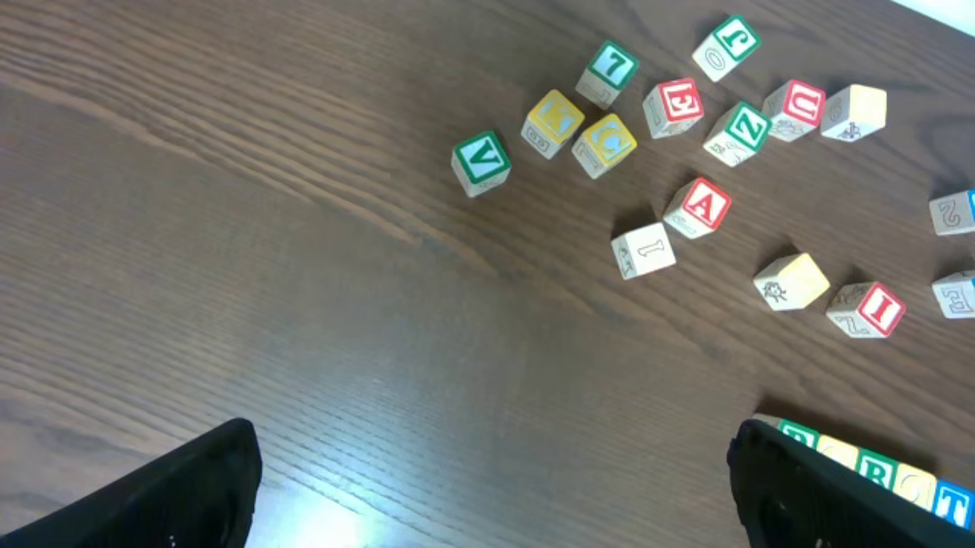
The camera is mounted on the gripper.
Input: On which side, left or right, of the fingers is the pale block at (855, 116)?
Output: Right.
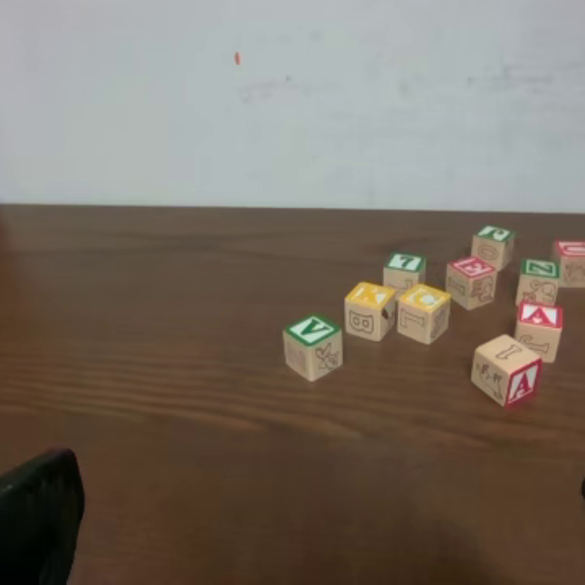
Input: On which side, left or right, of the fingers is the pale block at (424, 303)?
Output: Right.
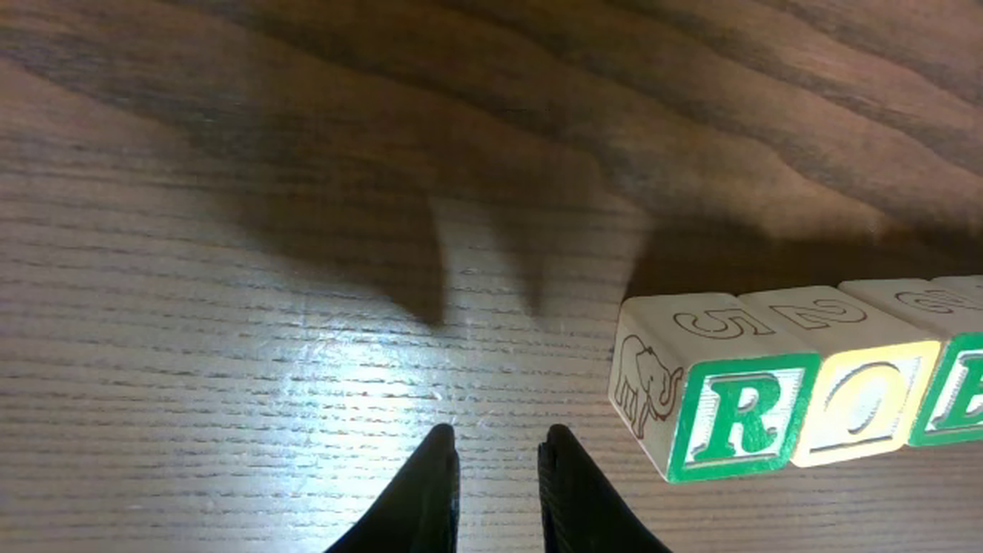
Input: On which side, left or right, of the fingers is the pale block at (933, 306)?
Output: Right.
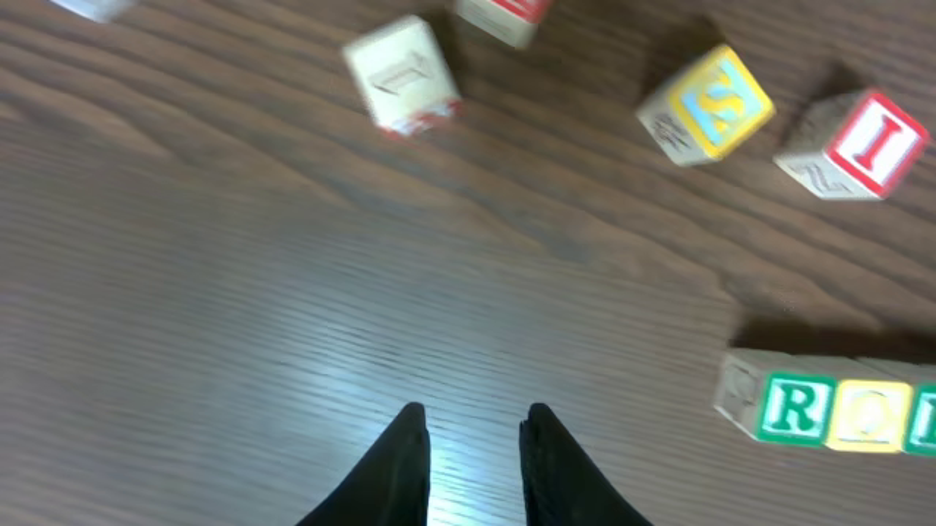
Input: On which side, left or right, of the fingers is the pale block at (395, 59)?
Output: Left.
